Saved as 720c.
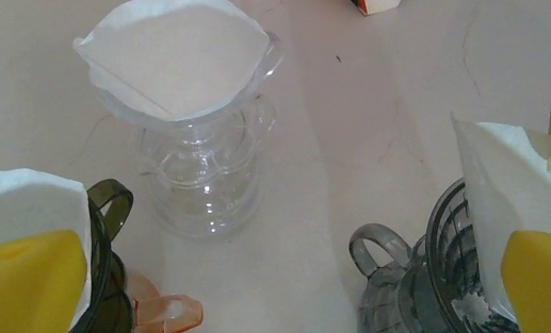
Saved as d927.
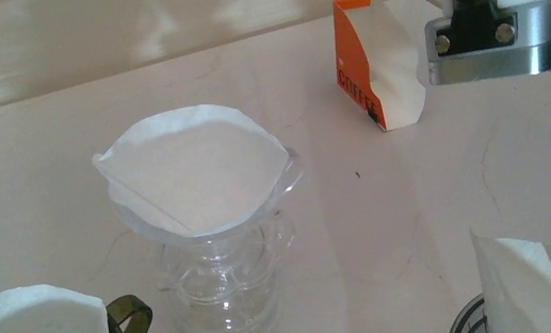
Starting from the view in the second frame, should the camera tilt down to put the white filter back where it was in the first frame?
Yes

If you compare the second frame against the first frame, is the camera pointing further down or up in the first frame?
Down

